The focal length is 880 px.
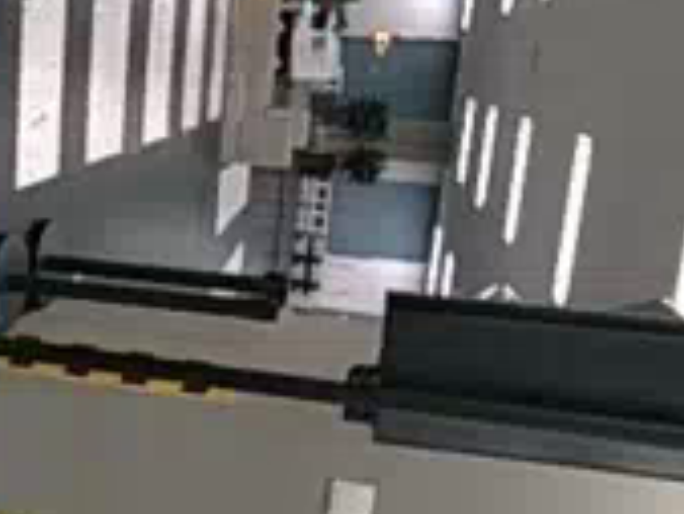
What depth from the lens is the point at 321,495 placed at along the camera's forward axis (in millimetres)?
2708

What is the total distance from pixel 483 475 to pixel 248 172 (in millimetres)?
6624

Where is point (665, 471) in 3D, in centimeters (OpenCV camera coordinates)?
(64.0, 43.6, 197.1)

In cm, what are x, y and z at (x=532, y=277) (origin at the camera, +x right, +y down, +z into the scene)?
(146.6, 15.5, 750.2)

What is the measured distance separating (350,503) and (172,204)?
2.901m

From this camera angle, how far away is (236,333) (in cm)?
297.6

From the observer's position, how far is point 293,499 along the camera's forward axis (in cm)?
271.6

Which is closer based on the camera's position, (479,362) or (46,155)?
(479,362)

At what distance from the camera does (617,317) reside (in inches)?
76.90

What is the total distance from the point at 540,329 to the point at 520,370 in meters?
0.098

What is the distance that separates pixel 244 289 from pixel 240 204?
18.412 feet

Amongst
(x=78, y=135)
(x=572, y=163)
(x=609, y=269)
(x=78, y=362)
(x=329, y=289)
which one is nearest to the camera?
(x=78, y=362)

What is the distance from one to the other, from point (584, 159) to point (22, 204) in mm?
4738

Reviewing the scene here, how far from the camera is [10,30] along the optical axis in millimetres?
2492

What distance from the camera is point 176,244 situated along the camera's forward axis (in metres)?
5.443

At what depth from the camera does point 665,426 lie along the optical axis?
1.857 m

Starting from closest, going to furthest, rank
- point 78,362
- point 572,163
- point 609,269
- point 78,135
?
point 78,362, point 78,135, point 609,269, point 572,163

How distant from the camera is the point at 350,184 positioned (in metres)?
10.644

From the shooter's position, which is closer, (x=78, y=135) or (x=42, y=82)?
(x=42, y=82)

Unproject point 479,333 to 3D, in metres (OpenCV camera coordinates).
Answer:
(0.271, 0.158, 1.917)

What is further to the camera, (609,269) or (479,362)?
(609,269)

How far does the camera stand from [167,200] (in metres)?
5.089

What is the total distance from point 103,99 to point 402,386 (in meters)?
2.164
